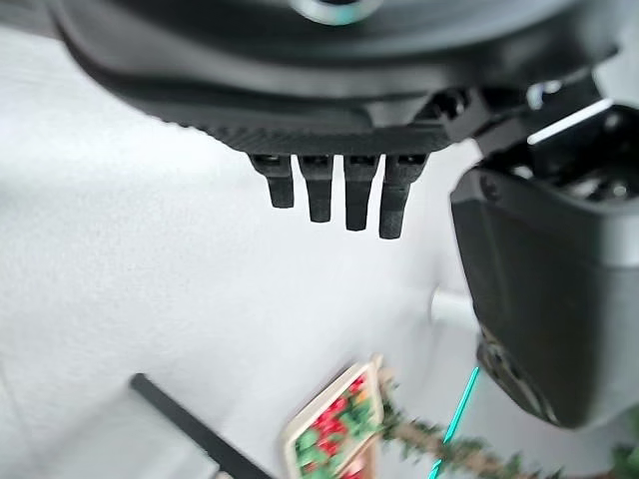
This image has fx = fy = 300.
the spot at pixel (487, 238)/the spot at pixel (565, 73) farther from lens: spot at pixel (487, 238)
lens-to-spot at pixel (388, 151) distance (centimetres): 9
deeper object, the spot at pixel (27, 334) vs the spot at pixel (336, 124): spot at pixel (27, 334)
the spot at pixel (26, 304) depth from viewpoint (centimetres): 46
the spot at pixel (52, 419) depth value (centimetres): 50
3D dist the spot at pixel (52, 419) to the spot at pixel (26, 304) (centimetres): 20
